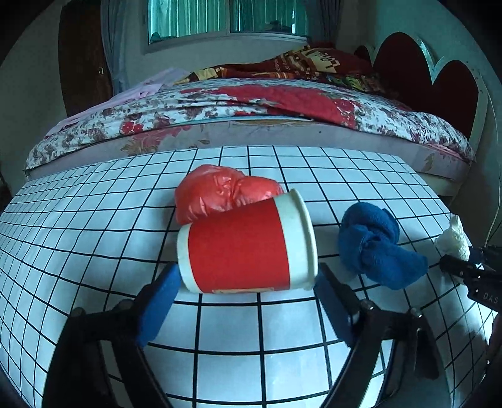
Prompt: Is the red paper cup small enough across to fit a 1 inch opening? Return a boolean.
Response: false

